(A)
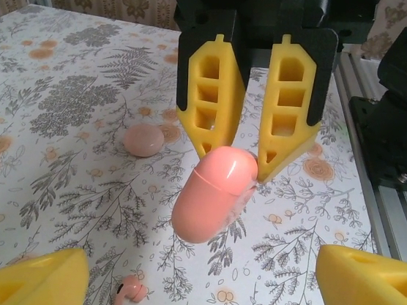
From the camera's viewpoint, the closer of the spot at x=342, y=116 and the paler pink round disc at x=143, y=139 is the paler pink round disc at x=143, y=139.
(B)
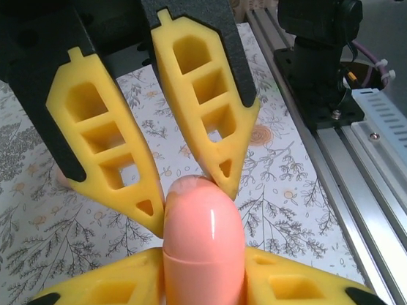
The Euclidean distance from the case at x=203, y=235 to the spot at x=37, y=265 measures 27.5 cm.
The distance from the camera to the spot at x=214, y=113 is 9.6 cm.
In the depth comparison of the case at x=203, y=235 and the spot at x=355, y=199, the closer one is the case at x=203, y=235.
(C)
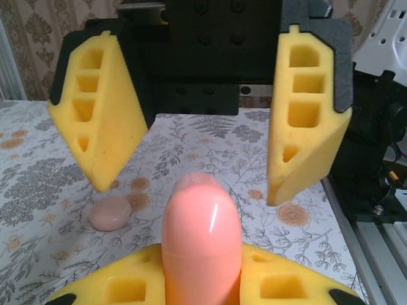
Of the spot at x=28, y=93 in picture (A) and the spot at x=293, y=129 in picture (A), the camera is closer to the spot at x=293, y=129 in picture (A).
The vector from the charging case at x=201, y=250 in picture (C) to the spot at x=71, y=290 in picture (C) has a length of 3.0 cm.
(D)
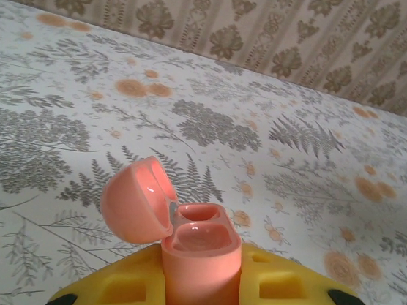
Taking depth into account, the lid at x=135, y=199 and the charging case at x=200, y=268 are 2.2 cm apart.
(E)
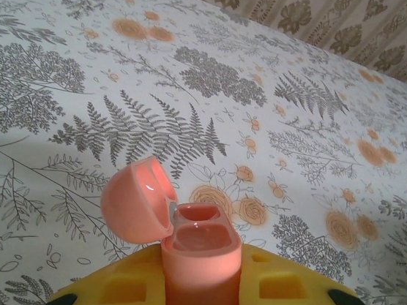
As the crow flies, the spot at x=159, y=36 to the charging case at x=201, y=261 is 34.8 cm.
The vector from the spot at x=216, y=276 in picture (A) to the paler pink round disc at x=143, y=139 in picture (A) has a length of 17.5 cm.
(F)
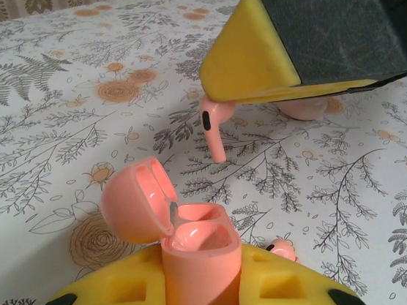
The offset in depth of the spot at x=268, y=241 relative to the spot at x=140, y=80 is -13.7 cm.
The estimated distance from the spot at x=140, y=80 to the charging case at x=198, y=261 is 27.8 cm.
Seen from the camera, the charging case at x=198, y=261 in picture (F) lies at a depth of 6.5 cm.
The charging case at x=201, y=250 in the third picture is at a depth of 6.5 cm.
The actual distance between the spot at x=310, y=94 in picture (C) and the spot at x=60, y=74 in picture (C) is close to 10.0 cm.
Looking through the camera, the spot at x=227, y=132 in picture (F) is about 25.6 cm away.
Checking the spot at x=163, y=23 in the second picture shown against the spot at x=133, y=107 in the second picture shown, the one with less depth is the spot at x=163, y=23 in the second picture shown.
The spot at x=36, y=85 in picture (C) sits 75.5 cm from the camera.
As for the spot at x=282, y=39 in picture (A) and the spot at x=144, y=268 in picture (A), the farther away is the spot at x=144, y=268 in picture (A).
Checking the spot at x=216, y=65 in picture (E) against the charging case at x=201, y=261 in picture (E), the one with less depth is the charging case at x=201, y=261 in picture (E).
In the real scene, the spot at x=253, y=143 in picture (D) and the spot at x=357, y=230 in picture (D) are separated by 16.6 cm, point to point.
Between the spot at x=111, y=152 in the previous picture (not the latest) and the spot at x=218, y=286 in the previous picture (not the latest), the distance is 18.4 cm.
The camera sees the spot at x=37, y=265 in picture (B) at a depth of 26.9 cm.
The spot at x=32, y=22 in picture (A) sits 59.3 cm from the camera.
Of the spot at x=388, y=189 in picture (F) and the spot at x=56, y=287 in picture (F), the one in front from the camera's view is the spot at x=56, y=287 in picture (F).
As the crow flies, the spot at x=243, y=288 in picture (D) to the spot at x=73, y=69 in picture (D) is 37.3 cm.
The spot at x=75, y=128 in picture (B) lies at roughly 8.3 cm from the camera.
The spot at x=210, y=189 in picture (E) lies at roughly 25.2 cm from the camera.
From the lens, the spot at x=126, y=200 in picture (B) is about 9.1 cm away.
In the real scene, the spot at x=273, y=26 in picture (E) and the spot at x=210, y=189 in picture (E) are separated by 45.3 cm, point to point.
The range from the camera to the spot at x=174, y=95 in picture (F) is 29.7 cm.
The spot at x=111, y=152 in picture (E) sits 23.1 cm from the camera.
